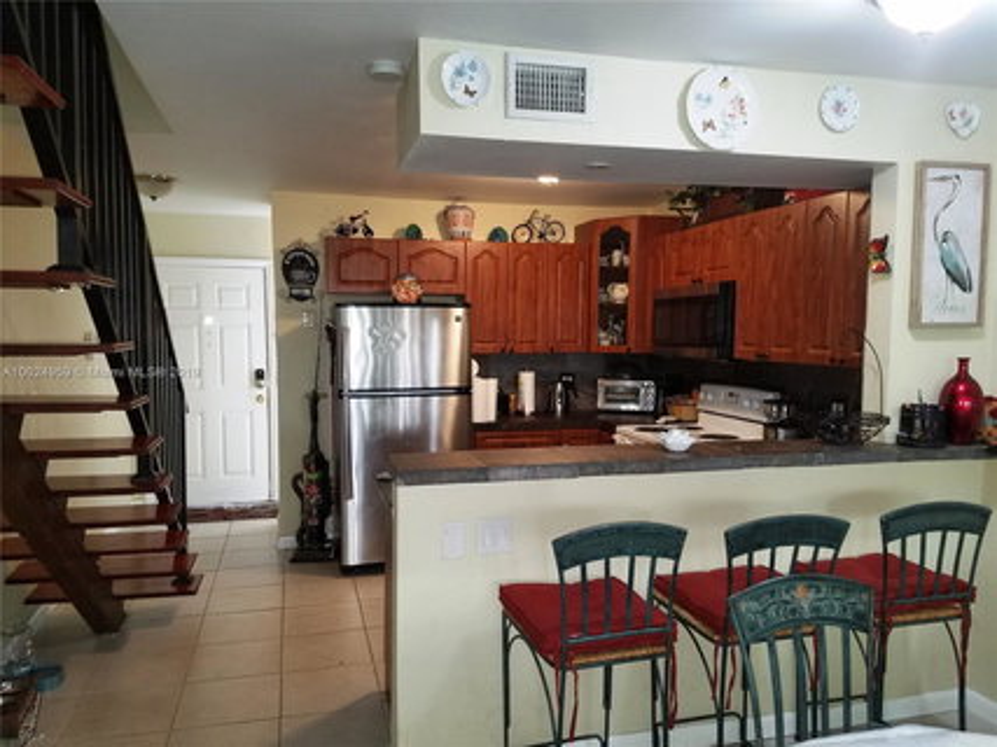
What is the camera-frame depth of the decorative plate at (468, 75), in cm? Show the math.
Edges: (465, 49), (465, 108)
Real size across the view ≈ 18.8 cm
Size in the image = 108 - 49 = 59 px
Focal length ≈ 750 px
Distance = focal length * real size / size in the image = 750 * 18.8 / 59 = 239.0 cm
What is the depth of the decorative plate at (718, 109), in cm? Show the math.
Edges: (719, 66), (719, 151)
Real size across the view ≈ 29.7 cm
Size in the image = 151 - 66 = 85 px
Distance = focal length * real size / size in the image = 750 * 29.7 / 85 = 262.1 cm
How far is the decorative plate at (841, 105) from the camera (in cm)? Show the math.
Edges: (839, 84), (839, 133)
Real size across the view ≈ 17.9 cm
Size in the image = 133 - 84 = 49 px
Distance = focal length * real size / size in the image = 750 * 17.9 / 49 = 274.0 cm
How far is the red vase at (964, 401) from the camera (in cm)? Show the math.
Edges: (958, 358), (975, 443)
Real size across the view ≈ 33.1 cm
Size in the image = sqrt((975 - 958)^2 + (443 - 358)^2) = 87 px
Distance = focal length * real size / size in the image = 750 * 33.1 / 87 = 285.3 cm
